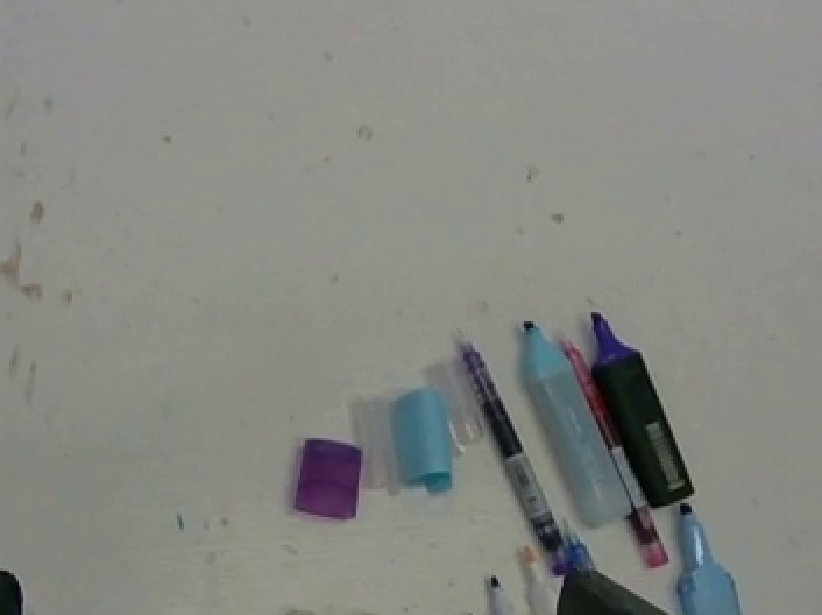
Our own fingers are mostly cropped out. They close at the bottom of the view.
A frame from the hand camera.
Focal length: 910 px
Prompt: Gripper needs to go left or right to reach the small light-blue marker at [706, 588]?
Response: The answer is right.

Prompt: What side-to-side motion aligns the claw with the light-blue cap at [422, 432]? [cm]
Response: It's 4.0 cm right.

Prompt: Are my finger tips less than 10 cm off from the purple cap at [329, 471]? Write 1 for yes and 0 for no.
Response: 0

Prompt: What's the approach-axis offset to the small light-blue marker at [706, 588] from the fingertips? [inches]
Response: I'd say 5.7 in.

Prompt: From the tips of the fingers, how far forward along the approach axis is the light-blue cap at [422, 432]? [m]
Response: 0.183 m ahead.

